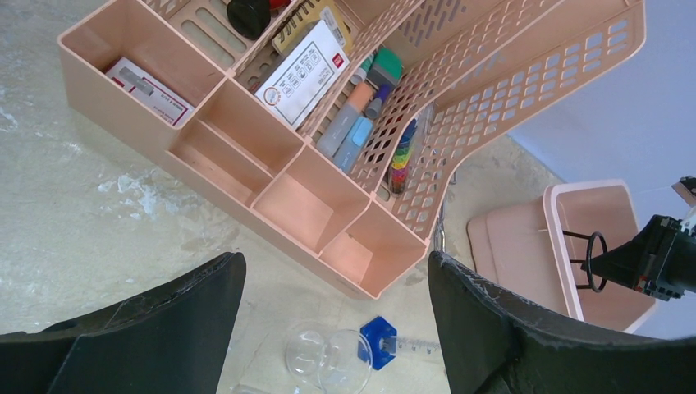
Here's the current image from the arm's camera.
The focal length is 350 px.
In the pointing direction, the distance still to close between the jaws and the organizer at (295, 207) is 5.9 inches.
Compared with the fingertips, the organizer at (295, 207) sits off to the side by 1.9 inches to the left.
